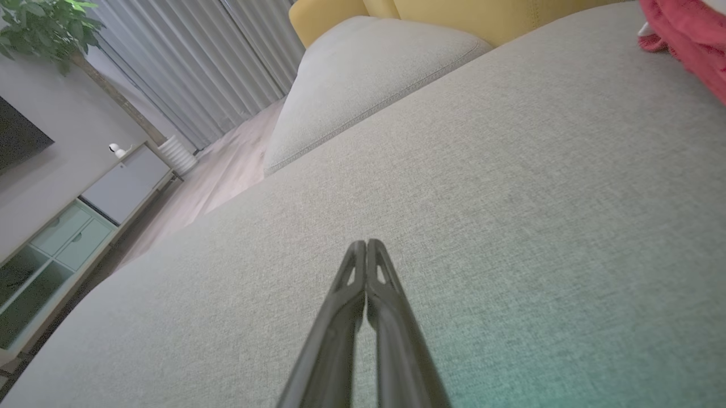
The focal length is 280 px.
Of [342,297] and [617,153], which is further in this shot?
[617,153]

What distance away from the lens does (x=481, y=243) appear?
0.16 meters

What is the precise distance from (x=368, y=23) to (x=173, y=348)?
1.59 m

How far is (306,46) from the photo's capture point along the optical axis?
2430 mm

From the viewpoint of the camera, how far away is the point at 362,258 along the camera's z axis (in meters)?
0.09

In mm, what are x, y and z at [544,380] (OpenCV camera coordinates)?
(74, 63, 111)

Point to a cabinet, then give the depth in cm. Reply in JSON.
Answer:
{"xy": [68, 238], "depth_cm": 170.8}

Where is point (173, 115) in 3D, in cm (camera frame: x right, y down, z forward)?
(-237.4, -139.5, 345.4)

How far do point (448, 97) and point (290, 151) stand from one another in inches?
15.47

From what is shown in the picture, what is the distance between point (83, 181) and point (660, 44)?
327.3 cm

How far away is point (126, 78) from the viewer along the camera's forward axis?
10.267ft

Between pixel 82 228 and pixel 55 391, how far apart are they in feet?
7.05

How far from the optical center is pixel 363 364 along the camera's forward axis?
0.14 meters

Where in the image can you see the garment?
[688, 34]

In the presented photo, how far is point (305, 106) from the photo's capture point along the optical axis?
0.69 m

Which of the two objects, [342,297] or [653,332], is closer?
[342,297]

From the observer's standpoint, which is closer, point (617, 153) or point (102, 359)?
point (617, 153)

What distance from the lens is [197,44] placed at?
3009 millimetres

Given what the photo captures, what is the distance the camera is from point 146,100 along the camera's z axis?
10.847 feet
